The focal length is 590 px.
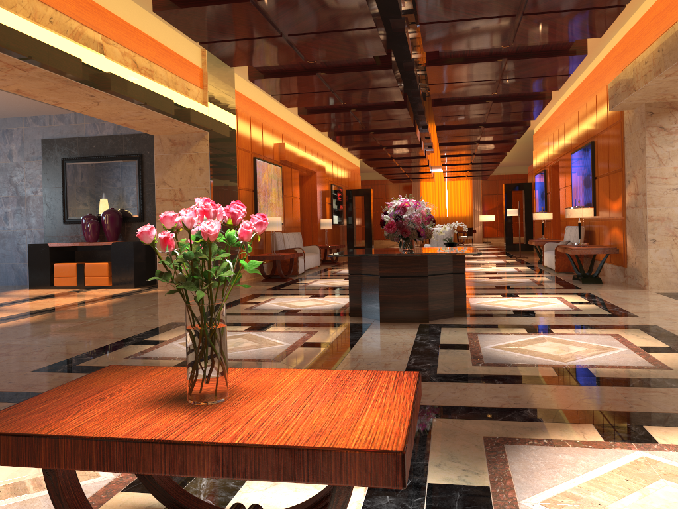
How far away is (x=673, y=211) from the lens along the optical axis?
27.9ft

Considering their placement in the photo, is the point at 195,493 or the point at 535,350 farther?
the point at 535,350

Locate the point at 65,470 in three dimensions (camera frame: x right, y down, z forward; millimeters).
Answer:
(-767, 673, 1648)

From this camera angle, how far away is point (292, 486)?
7.69 ft

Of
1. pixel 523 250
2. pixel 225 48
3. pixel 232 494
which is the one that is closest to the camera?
pixel 232 494

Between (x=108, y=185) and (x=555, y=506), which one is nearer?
(x=555, y=506)

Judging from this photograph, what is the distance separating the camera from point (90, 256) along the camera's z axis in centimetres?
1178

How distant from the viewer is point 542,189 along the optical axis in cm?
1759

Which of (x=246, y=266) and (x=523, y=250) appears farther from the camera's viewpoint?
(x=523, y=250)

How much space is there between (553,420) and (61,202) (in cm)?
1122

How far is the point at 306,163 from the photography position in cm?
1661

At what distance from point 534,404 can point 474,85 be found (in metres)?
7.15

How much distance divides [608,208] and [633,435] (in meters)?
8.53

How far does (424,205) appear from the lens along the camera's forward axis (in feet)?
22.2

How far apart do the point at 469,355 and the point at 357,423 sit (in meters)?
3.32

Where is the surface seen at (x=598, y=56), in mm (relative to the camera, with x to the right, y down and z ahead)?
(4919, -3318, 11135)

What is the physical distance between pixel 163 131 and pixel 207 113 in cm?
81

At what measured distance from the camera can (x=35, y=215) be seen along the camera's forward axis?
12.0m

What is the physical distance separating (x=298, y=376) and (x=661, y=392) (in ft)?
8.54

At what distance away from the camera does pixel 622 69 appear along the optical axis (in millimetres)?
9570

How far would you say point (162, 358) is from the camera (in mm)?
4768

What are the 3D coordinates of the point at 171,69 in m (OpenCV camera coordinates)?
(-2.57, -2.48, 9.00)

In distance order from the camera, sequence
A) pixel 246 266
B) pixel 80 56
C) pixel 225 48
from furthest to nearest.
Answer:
pixel 225 48
pixel 80 56
pixel 246 266
